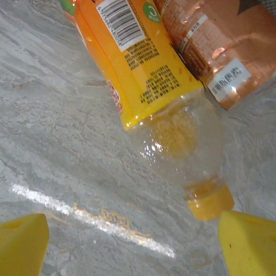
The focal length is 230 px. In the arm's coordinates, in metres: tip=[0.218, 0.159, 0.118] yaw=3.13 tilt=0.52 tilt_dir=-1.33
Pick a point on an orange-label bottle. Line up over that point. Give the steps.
Orange-label bottle: pixel (138, 65)
Where the gripper would land: (149, 186)
Gap right in the picture ≈ 0.000 m
Gap up in the picture ≈ 0.082 m
Picture right, in the arm's axes = (cos(yaw), sin(yaw)) = (cos(3.13), sin(3.13)) = (-1.000, 0.012)
Picture up, in the arm's axes = (-sin(yaw), cos(yaw)) = (-0.012, -1.000)
Move = gap right × picture right + gap up × picture up = 0.000 × (-1.000, 0.012) + 0.082 × (-0.012, -1.000) = (-0.001, -0.082) m
Goal = tip + move = (0.218, 0.159) + (-0.001, -0.082) = (0.217, 0.077) m
Length of the move = √((-0.001)² + (-0.082)²) = 0.082 m
Already lined up (within 0.02 m)? 0.082 ≥ 0.02, so no
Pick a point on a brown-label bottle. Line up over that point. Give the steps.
Brown-label bottle: pixel (222, 46)
Where the gripper would land: (149, 186)
Gap right in the picture ≈ 0.050 m
Gap up in the picture ≈ 0.092 m
Picture right, in the arm's axes = (cos(yaw), sin(yaw)) = (cos(3.13), sin(3.13)) = (-1.000, 0.012)
Picture up, in the arm's axes = (-sin(yaw), cos(yaw)) = (-0.012, -1.000)
Move = gap right × picture right + gap up × picture up = 0.050 × (-1.000, 0.012) + 0.092 × (-0.012, -1.000) = (-0.051, -0.091) m
Goal = tip + move = (0.218, 0.159) + (-0.051, -0.091) = (0.167, 0.068) m
Length of the move = √((-0.051)² + (-0.091)²) = 0.104 m
Already lined up (within 0.02 m)? 0.104 ≥ 0.02, so no
